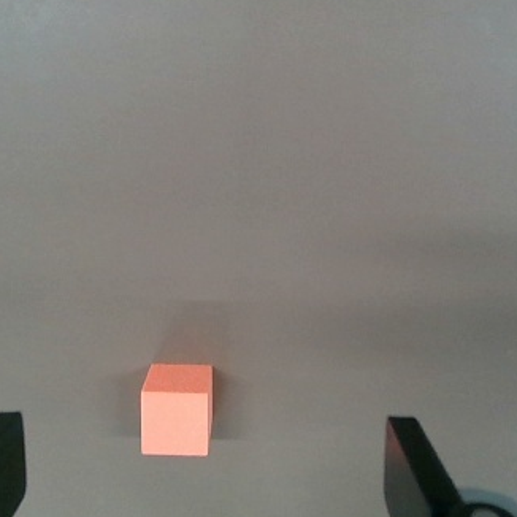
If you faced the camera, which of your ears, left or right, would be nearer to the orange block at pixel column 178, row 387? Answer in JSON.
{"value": "right"}

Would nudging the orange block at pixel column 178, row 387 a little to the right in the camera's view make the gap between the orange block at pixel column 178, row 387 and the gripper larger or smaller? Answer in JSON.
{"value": "smaller"}

